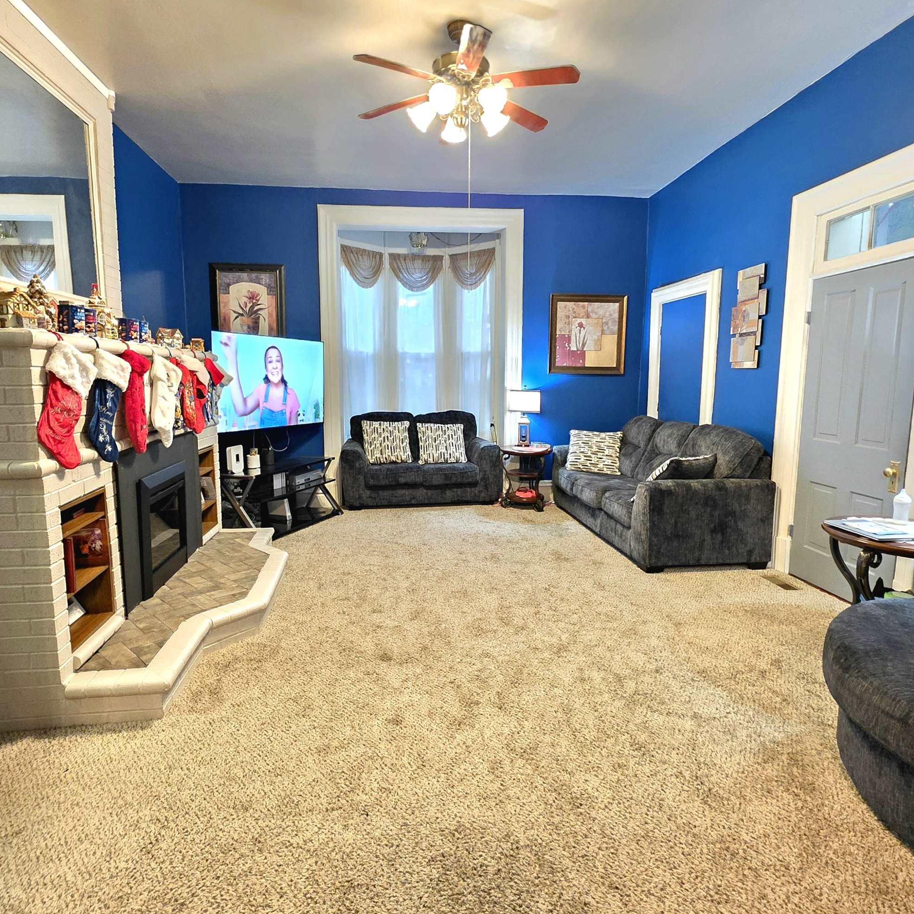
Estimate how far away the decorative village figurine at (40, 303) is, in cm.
214.3
